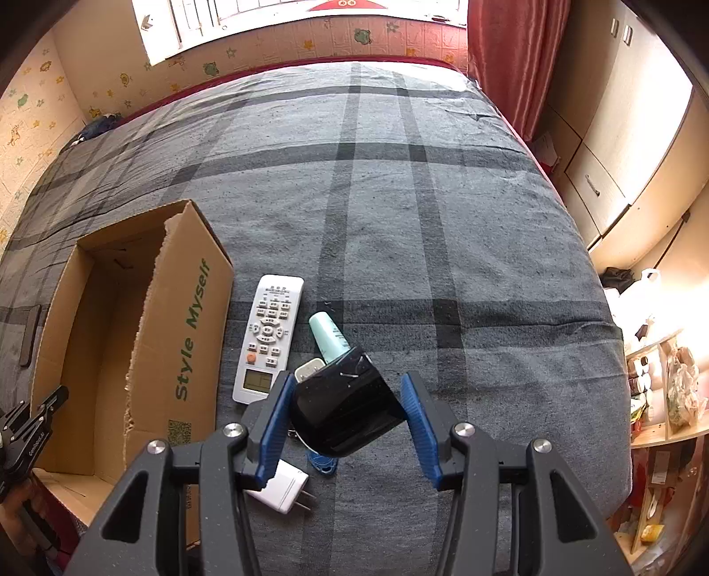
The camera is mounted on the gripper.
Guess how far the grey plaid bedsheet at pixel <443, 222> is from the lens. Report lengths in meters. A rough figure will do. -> 0.31
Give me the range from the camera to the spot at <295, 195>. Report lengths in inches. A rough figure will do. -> 14
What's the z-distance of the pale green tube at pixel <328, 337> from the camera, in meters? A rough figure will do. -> 0.24
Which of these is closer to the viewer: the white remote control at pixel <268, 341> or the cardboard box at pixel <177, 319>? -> cardboard box
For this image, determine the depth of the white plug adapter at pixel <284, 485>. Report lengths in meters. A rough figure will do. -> 0.18
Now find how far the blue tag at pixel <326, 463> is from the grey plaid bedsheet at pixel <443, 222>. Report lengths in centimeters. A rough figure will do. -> 30
